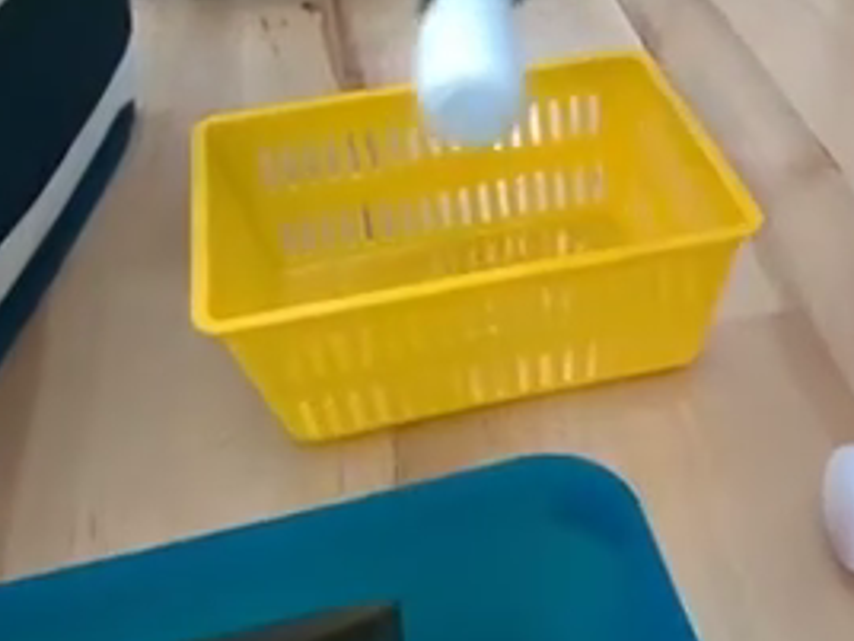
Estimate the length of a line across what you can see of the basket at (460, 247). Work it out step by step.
Real size ≈ 15.2 cm
Edge pixels: (194, 290), (750, 197)
Size in the image = √((750 - 194)² + (290 - 197)²) = 564 px
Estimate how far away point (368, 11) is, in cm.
51.4
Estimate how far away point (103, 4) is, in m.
0.391
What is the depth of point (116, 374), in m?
0.337
